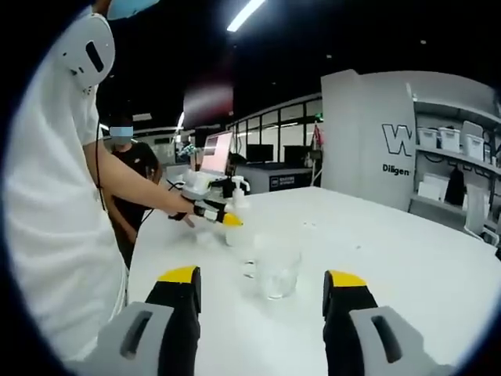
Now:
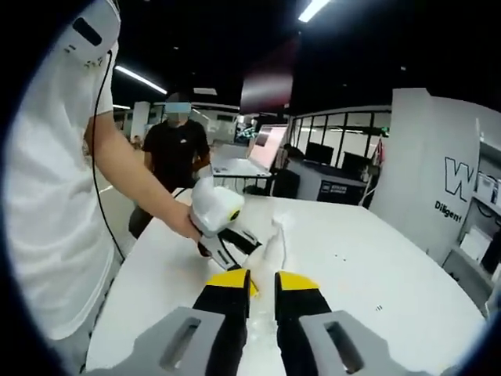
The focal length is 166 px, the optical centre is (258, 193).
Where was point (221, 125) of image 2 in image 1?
[159, 149]
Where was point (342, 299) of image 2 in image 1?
[324, 249]
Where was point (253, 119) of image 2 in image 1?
[189, 136]
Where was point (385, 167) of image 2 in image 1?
[326, 148]
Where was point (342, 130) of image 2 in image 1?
[277, 126]
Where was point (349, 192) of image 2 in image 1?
[297, 180]
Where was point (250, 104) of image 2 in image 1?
[193, 117]
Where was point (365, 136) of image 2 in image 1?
[301, 126]
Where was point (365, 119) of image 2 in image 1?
[297, 111]
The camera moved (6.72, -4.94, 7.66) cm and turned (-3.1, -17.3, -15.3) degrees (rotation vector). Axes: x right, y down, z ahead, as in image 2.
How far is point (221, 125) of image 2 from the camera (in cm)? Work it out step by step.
Same point in image 1: (159, 149)
Lens distortion: too large to triangulate
Depth by eye ≈ 460.9 cm
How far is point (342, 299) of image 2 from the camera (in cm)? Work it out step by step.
Same point in image 1: (324, 249)
Lens distortion: too large to triangulate
Depth by eye ≈ 29.5 cm
